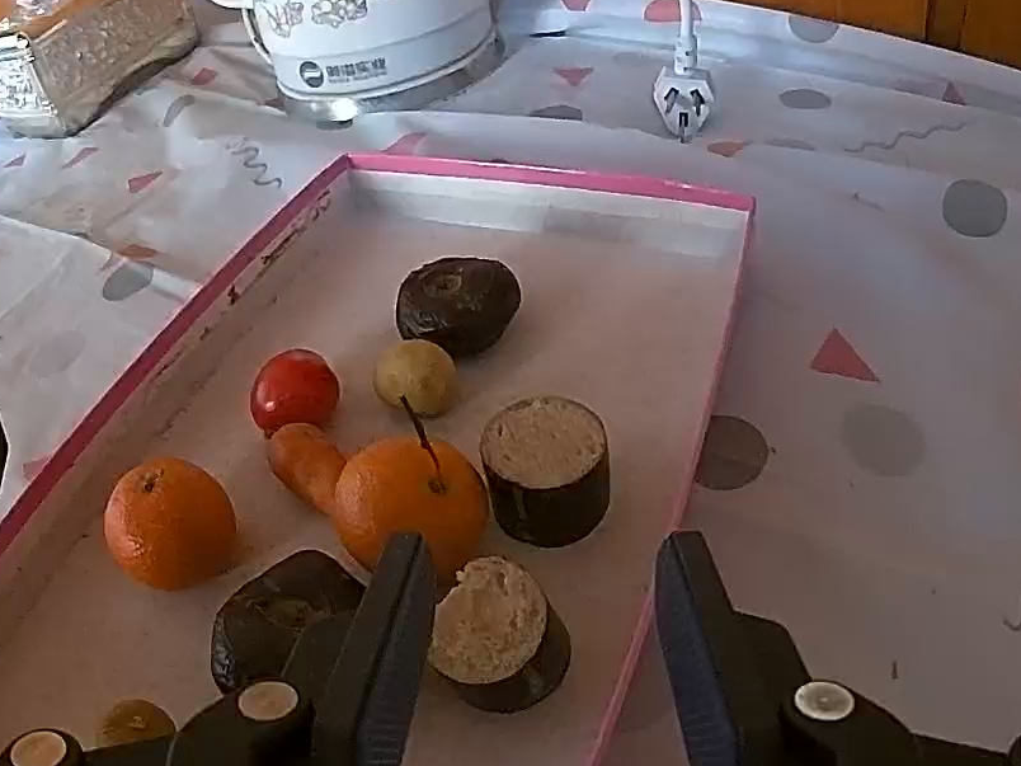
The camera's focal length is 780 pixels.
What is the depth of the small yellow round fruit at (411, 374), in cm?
25.4
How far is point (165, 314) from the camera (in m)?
0.317
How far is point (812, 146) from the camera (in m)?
0.371
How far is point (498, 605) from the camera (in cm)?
17.5
